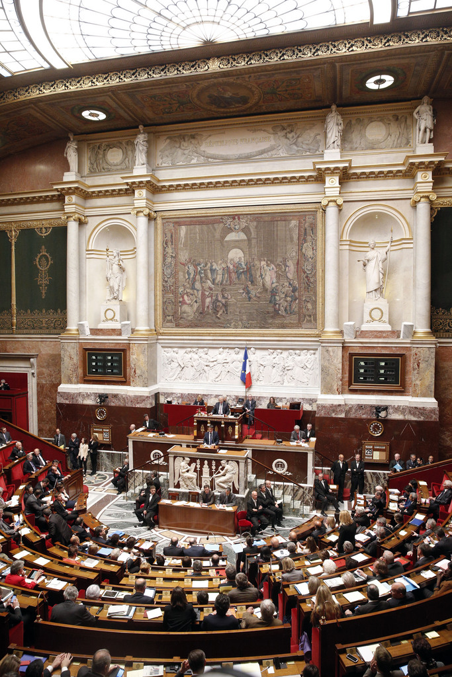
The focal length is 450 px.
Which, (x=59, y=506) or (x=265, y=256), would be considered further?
(x=265, y=256)

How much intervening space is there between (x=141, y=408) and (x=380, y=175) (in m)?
12.9

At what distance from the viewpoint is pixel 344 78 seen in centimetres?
1567

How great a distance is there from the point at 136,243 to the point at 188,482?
10.4 m

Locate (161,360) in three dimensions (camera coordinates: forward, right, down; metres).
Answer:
(19.17, -2.75, 0.95)

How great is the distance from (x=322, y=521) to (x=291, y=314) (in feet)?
28.2

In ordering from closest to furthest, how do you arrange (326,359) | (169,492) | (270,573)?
(270,573) < (169,492) < (326,359)

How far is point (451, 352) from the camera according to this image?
54.4 ft

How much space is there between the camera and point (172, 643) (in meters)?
5.57

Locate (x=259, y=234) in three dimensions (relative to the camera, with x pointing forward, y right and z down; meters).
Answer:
(18.09, 1.34, -4.22)

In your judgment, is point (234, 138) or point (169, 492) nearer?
point (169, 492)

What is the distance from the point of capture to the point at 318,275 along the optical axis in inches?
690

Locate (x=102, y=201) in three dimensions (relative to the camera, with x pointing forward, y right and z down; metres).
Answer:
(19.69, -5.42, -6.04)

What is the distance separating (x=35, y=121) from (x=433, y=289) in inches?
685

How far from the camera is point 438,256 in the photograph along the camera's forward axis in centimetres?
1673

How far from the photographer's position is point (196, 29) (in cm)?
1431

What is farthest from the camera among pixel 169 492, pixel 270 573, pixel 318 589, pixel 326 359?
pixel 326 359

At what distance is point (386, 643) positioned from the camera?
17.1 ft

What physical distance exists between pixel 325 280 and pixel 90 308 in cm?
1019

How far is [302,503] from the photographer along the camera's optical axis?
1380 centimetres

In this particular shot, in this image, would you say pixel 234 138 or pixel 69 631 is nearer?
pixel 69 631

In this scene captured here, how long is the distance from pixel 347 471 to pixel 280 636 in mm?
10391

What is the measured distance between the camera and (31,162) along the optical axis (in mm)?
20453
